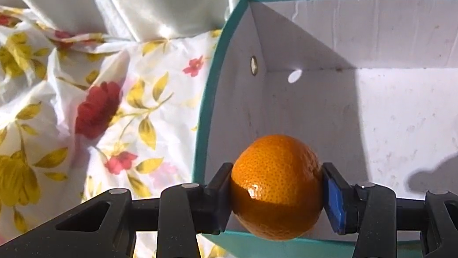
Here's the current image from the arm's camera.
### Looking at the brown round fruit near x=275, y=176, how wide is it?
Best guess: 3.5 cm.

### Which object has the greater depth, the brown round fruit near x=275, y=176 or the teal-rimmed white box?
That would be the teal-rimmed white box.

